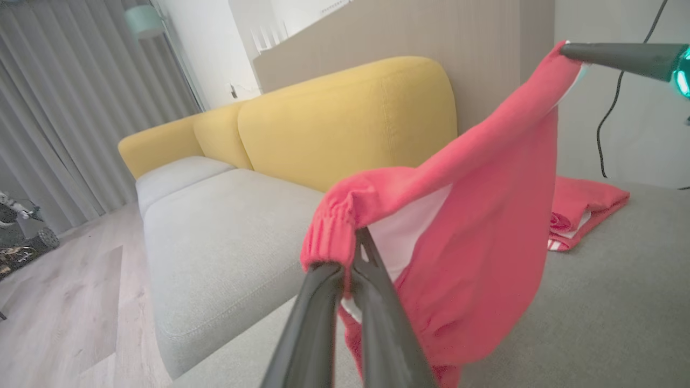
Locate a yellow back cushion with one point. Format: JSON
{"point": [345, 119]}

